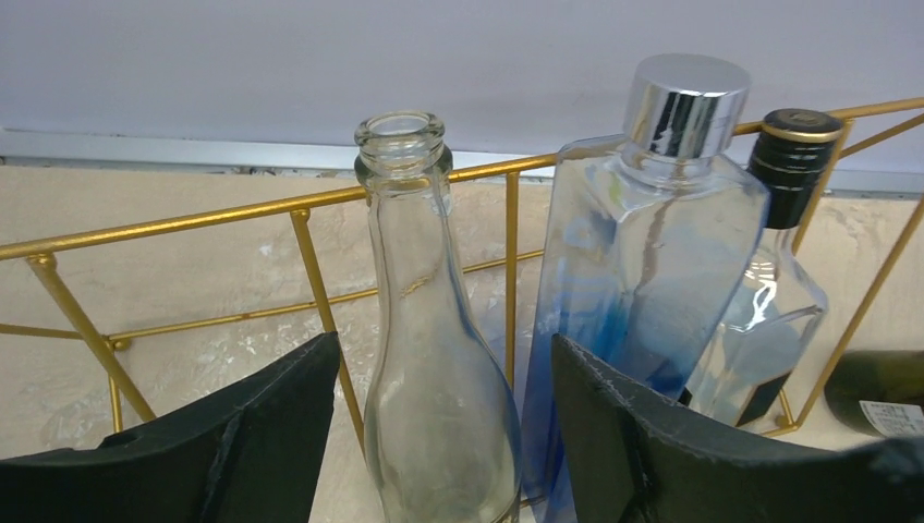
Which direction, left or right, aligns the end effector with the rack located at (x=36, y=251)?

Left!

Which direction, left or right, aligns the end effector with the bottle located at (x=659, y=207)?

Right!

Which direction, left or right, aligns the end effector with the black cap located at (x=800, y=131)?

Right!

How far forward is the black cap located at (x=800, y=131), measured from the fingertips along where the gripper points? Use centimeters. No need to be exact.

Roughly 9 cm ahead of the tips.

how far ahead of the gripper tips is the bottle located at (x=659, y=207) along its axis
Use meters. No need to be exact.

0.04 m in the pointing direction.

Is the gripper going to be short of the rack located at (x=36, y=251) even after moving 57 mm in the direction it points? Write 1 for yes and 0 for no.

0

